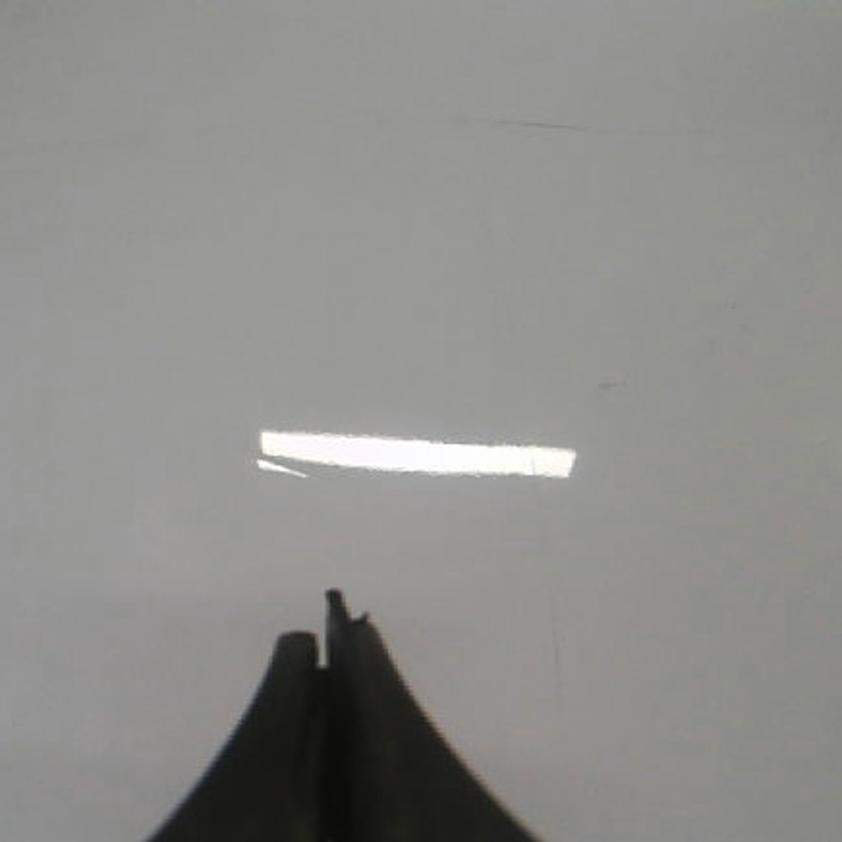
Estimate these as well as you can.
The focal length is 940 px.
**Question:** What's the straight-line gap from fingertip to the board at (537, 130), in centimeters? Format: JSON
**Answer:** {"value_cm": 28.8}

